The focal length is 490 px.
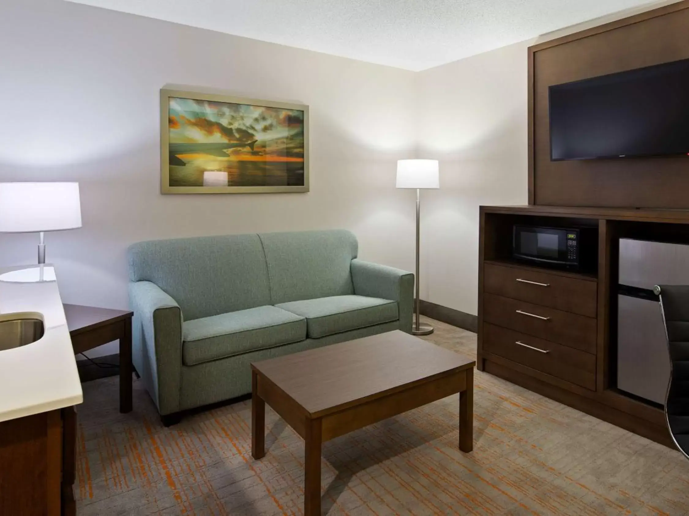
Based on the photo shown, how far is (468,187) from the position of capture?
4.14 meters

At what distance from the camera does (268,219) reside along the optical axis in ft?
12.5

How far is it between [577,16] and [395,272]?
6.66ft

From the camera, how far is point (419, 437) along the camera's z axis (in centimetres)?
244

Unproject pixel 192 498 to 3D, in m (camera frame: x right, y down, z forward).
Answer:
(-0.61, 0.96, 1.96)

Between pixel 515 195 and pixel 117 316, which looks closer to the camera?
pixel 117 316

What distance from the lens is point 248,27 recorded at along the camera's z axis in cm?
336

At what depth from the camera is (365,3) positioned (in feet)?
9.72

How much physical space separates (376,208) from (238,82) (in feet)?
5.23

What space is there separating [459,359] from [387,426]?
570mm

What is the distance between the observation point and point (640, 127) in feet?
8.71

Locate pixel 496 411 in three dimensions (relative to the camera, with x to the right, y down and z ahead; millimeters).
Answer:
(838, 850, 2721)

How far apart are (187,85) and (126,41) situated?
44 cm

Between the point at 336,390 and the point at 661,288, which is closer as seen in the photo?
the point at 661,288

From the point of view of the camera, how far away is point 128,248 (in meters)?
3.19

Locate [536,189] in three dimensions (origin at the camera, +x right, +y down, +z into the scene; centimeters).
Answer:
(137, -49, 351)

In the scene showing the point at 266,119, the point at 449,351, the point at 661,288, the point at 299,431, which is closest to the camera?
the point at 661,288

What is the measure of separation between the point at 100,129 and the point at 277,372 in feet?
6.62

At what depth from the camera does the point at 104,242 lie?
3143 millimetres

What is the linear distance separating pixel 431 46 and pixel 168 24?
190cm

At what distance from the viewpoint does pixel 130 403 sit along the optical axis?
2.70m

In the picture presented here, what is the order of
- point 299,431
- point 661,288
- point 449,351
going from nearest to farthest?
1. point 661,288
2. point 299,431
3. point 449,351
